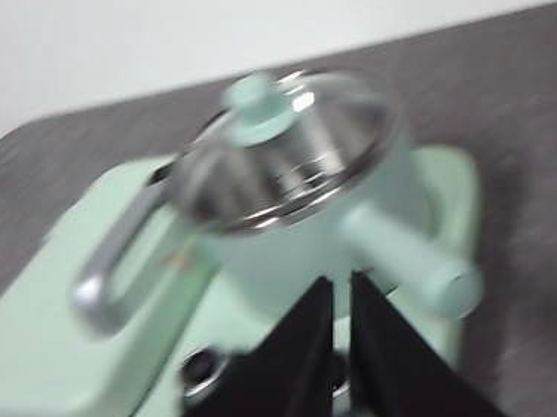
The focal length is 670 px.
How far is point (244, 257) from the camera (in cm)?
38.4
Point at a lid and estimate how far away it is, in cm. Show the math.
Location: (294, 138)
Edge pixels: (184, 212), (368, 77)
Size in pixels = sqrt((368 - 184)^2 + (212 - 77)^2) = 228 px
True size ≈ 14.5 cm
Distance from the camera = focal length * true size / size in pixels = 670 * 14.5 / 228 = 42.6 cm
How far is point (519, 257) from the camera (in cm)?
46.4
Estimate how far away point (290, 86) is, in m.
0.46
